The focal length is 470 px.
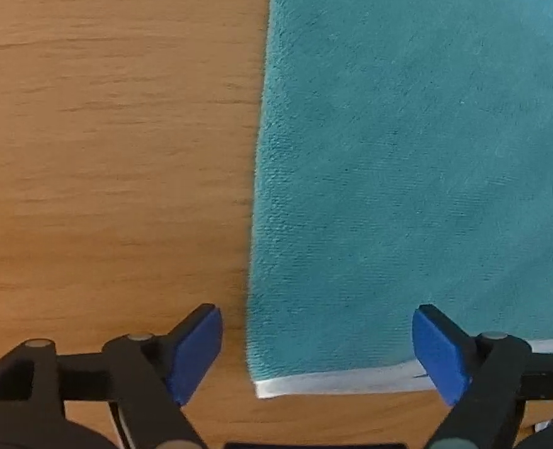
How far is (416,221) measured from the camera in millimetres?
189

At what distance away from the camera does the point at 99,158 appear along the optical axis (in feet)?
0.58

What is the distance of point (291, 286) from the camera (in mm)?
178

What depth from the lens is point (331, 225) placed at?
0.601 feet

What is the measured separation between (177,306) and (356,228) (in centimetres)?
7.6

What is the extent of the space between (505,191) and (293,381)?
0.13 metres

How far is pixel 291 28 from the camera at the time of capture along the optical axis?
0.19m

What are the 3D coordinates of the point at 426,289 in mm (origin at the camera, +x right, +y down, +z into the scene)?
(61, 27, 186)

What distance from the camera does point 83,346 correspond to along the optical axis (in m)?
0.16

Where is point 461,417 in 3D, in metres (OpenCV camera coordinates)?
(0.029, 0.031, 0.067)

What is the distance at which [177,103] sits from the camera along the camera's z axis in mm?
185

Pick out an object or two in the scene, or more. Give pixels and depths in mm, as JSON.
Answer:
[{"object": "teal towel", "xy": [475, 96], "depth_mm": 203}, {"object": "round wooden table", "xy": [34, 51], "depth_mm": 175}]

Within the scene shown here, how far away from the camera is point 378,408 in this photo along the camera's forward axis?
0.601 feet

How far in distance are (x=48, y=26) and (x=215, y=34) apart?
0.08m

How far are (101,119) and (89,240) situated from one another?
0.05 meters
